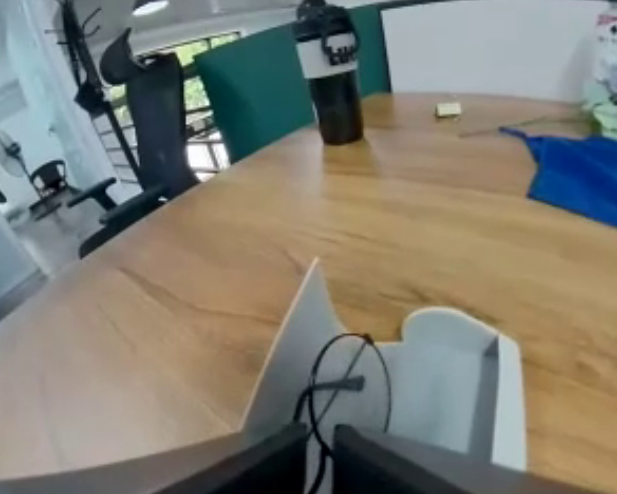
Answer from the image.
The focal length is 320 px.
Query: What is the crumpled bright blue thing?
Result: A piece of cloth
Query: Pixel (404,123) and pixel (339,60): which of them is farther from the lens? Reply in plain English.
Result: Pixel (404,123) is farther.
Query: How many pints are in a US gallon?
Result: There are 8 US pints in a US gallon.
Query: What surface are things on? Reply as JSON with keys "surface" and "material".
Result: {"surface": "table", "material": "wood or wood-look"}
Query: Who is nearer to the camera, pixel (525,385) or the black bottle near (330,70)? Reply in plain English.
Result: Pixel (525,385) sits closer.
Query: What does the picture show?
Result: A gripper's view of a pale, open holder with a thin black cable, with a tumbler and a blue cloth farther back on a wooden table and an office chair beyond.
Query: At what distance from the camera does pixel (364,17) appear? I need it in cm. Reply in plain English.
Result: Approximately 68.7 centimetres.
